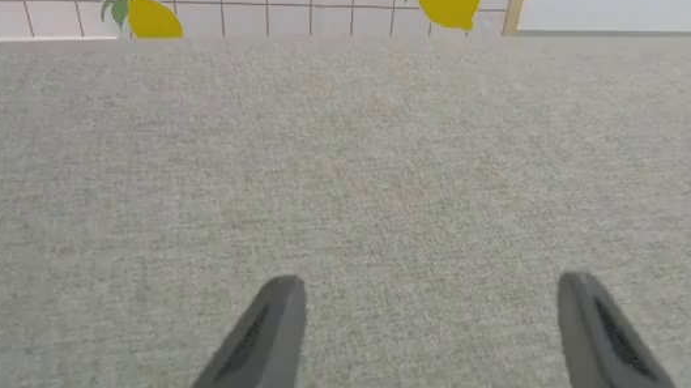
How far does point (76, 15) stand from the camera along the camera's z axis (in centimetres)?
67.3

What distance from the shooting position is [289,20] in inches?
28.07

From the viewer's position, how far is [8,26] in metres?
0.671

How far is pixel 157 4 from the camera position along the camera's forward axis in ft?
2.240
